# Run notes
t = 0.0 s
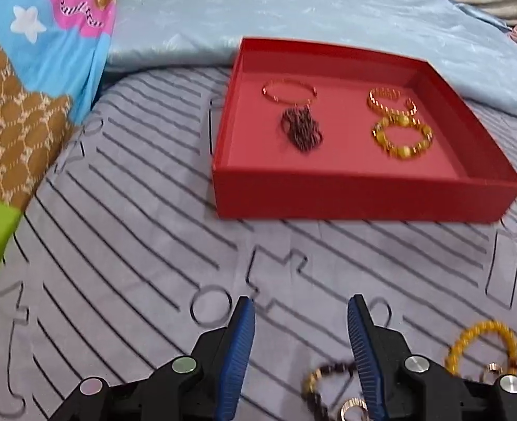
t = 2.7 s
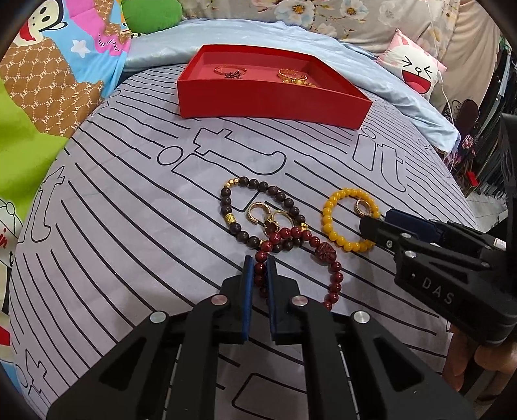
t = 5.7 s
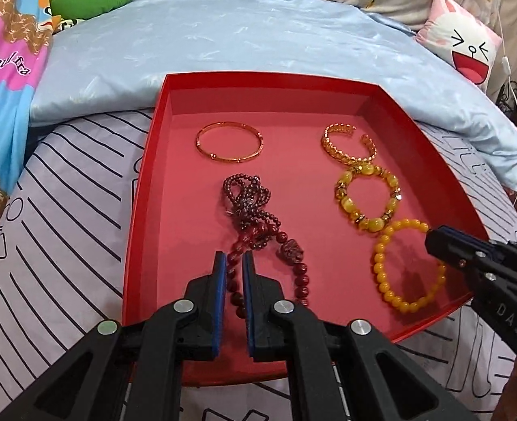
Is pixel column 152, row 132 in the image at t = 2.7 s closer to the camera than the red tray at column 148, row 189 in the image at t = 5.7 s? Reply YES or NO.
NO
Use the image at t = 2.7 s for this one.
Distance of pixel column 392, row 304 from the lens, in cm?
~11.9 centimeters
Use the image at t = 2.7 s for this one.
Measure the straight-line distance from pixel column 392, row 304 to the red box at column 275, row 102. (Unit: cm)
~23.0 centimeters
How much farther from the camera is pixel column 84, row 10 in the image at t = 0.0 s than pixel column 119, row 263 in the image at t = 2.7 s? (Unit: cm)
26.8 centimeters
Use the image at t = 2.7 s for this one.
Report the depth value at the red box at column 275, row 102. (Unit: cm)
~20.2 centimeters
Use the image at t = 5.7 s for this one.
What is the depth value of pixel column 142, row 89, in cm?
~21.0 centimeters
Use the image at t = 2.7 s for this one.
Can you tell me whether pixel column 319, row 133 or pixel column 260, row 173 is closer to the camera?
pixel column 260, row 173
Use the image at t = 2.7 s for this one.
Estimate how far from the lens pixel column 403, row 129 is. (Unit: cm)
~29.7 centimeters
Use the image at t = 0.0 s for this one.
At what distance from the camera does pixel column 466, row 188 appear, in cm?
~19.3 centimeters
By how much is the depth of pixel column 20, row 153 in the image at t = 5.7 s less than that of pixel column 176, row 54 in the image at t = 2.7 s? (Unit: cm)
11.6 centimeters
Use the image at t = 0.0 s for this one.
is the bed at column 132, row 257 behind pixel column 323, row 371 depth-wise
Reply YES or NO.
YES
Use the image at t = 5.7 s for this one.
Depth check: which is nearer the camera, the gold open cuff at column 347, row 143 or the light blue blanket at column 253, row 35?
the gold open cuff
